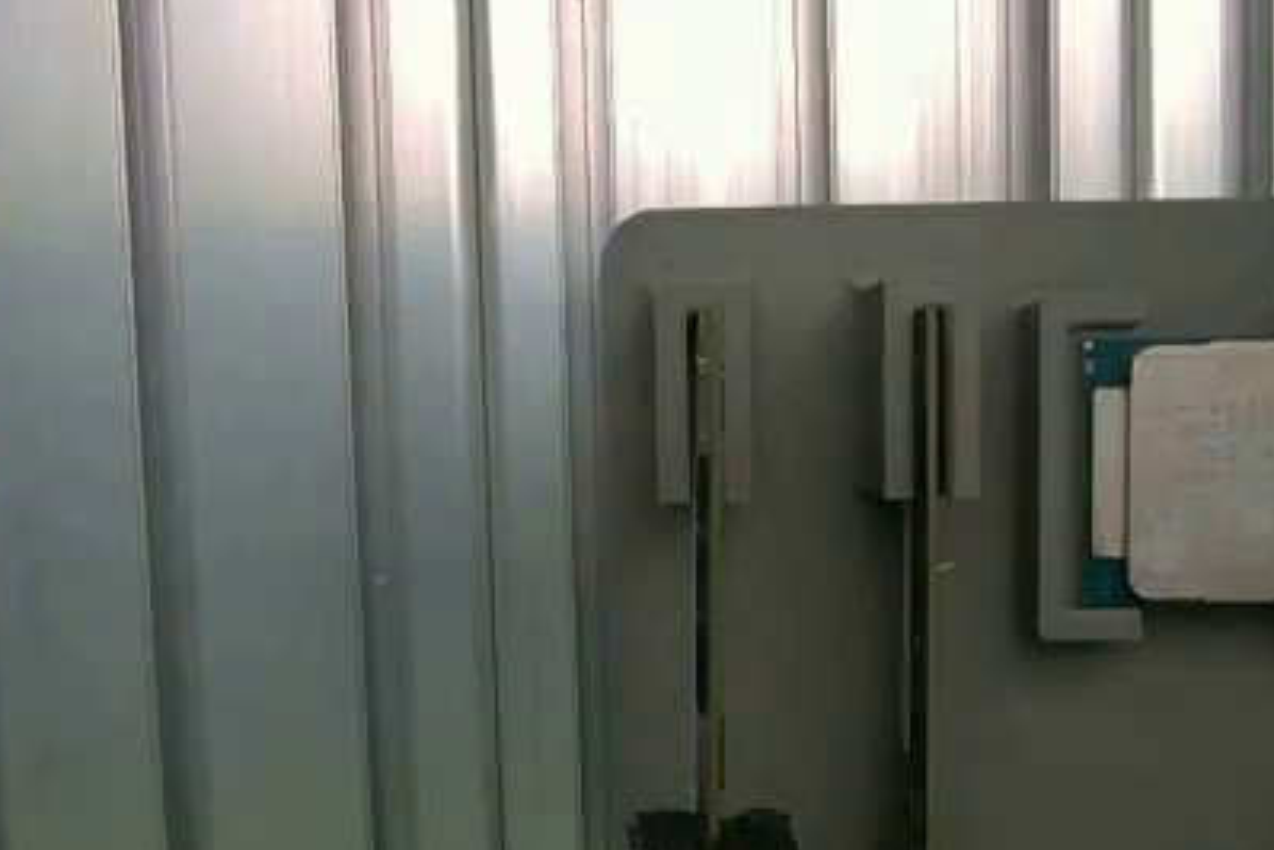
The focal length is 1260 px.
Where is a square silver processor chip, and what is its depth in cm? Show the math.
Location: (1243, 426)
Opposite edges: (1246, 343), (1246, 599)
Size in the image = 599 - 343 = 256 px
True size ≈ 4.3 cm
Distance = focal length * true size / size in the image = 1260 * 4.3 / 256 = 21.2 cm
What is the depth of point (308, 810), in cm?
23.7
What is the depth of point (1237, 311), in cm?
21.9
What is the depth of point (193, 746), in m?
0.24
